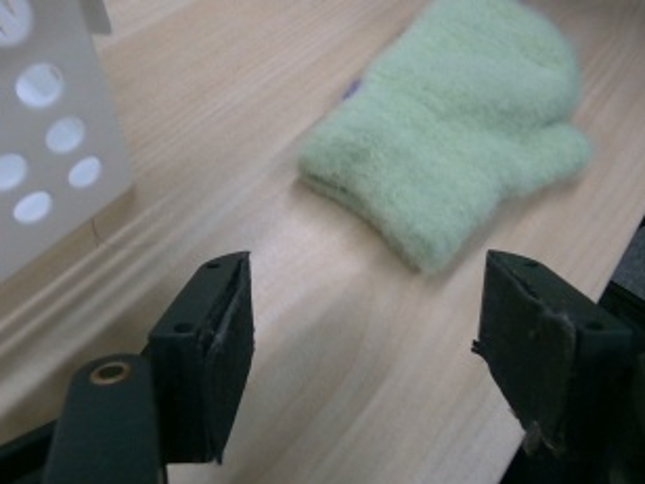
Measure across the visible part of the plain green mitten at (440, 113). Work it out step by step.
True span ≈ 7.4 cm
Edges: (379, 55), (526, 195)
Span in the image = √((526 - 379)² + (195 - 55)²) = 203 px
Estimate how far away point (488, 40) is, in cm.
17.0
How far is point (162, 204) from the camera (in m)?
0.141
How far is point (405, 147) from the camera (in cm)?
14.7
